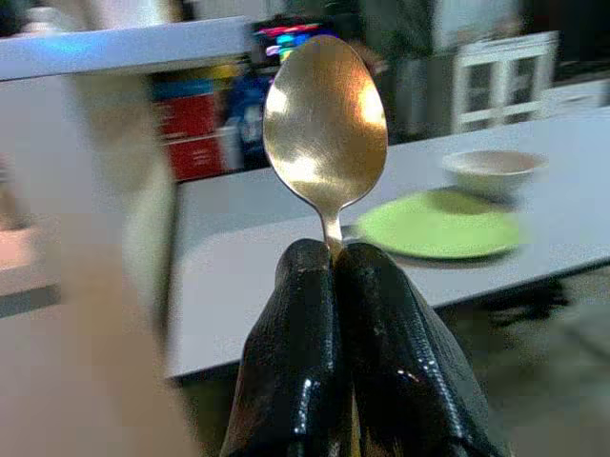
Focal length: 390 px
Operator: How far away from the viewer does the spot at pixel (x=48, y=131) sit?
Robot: 14.9 inches
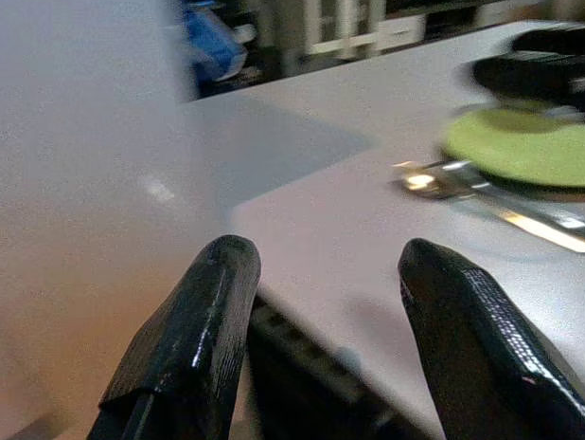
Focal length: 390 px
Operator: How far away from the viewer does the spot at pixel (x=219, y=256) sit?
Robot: 3.2 inches
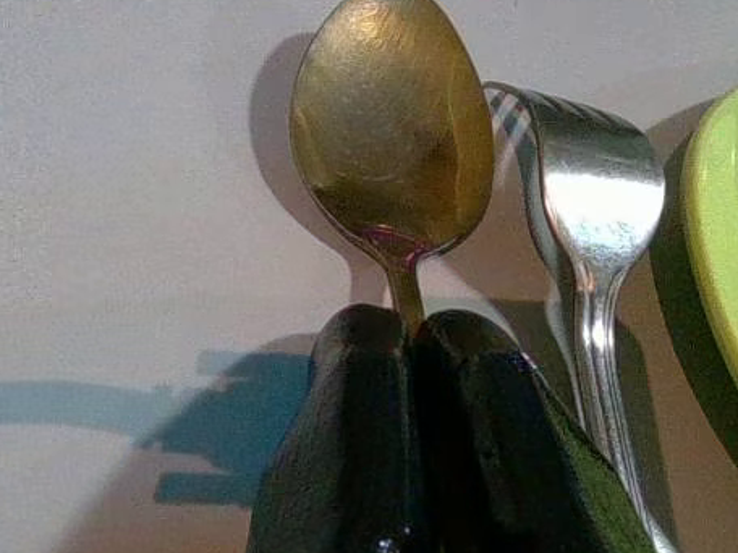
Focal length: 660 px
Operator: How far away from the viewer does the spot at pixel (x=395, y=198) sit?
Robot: 4.7 inches
